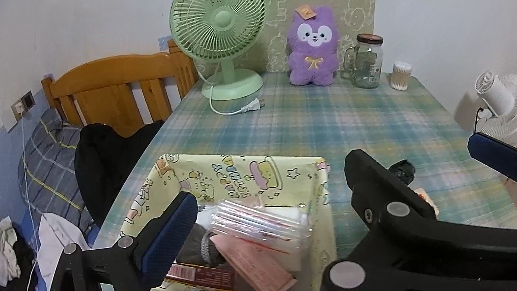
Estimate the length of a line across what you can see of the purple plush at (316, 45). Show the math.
Actual span: about 13.0 cm
Edges: (288, 45), (337, 45)
Span in pixels = 337 - 288 = 49 px
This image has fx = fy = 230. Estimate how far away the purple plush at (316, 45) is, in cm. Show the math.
Depth = focal length * actual span / span in pixels = 230 * 13.0 / 49 = 61.0 cm
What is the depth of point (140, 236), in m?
0.068
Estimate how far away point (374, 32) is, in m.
0.619
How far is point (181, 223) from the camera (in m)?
0.088
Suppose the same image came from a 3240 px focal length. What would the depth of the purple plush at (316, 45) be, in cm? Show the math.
Depth = focal length * actual span / span in pixels = 3240 * 13.0 / 49 = 859.6 cm
